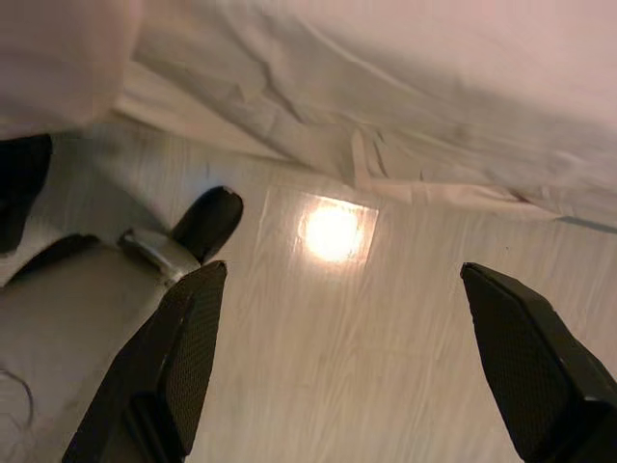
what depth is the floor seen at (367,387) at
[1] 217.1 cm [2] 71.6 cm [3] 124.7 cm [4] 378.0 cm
2
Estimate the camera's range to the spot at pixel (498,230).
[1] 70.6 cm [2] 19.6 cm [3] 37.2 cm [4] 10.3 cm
1
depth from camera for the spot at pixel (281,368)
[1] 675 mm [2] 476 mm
1
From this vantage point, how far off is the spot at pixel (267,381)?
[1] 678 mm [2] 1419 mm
1
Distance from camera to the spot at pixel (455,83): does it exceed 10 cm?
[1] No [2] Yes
2
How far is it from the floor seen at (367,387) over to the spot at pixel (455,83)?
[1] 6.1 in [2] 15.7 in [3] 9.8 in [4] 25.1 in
4
